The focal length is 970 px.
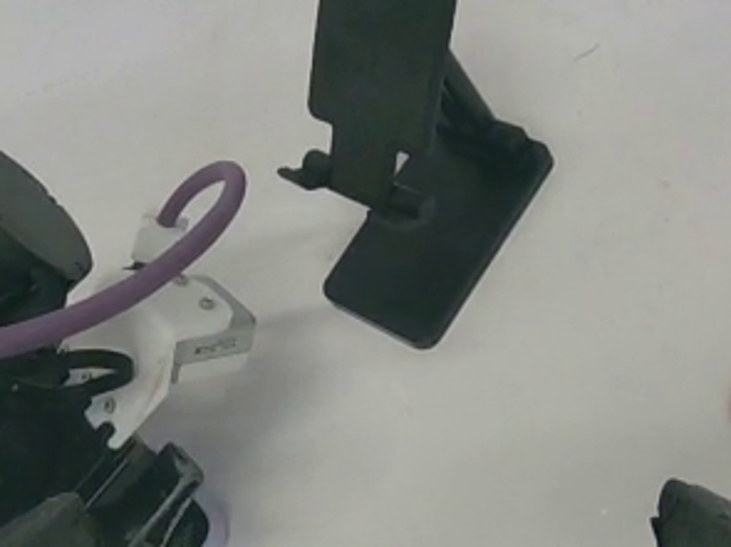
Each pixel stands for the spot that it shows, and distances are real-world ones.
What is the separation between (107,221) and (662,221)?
32.2 cm

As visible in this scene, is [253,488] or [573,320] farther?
[253,488]

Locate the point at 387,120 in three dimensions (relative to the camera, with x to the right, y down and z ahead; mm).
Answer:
(9, -60, 397)

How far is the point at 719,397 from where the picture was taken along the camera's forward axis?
0.374m

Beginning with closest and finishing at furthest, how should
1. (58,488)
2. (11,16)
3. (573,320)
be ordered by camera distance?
1. (58,488)
2. (573,320)
3. (11,16)

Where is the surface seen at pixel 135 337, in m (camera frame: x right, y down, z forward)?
(-0.087, 0.025, 0.366)

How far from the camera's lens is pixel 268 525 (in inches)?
17.06

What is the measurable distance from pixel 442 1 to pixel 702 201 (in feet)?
0.473

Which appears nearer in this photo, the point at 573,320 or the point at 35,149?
the point at 573,320

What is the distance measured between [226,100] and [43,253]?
12.31 inches

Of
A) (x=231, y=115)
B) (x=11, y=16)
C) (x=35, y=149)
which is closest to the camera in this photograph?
(x=231, y=115)

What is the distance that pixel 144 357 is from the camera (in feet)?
1.196

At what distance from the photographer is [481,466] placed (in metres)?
0.403

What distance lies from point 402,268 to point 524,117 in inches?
3.82

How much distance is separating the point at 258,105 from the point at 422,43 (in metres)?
0.209

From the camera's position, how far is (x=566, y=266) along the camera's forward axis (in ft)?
1.420

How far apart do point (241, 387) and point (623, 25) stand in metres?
0.257

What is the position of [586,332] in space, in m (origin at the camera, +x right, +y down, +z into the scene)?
(0.095, 0.026, 0.413)

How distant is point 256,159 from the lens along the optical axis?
551 millimetres

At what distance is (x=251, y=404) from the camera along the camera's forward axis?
0.471 meters

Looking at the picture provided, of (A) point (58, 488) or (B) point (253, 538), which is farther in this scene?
(B) point (253, 538)

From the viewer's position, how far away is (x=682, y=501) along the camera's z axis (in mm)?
133

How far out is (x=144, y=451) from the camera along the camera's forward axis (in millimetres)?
375
